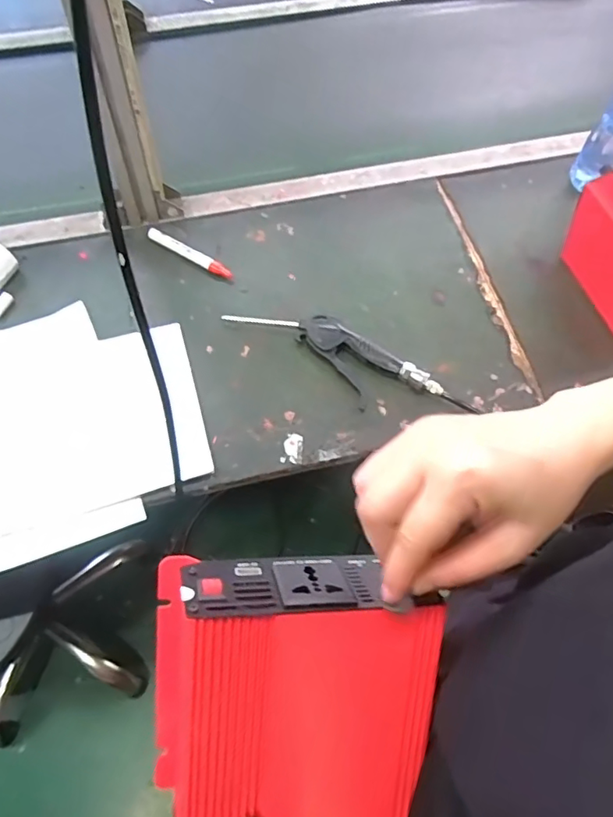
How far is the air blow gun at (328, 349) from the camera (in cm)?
68.4
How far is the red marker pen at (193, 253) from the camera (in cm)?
74.7
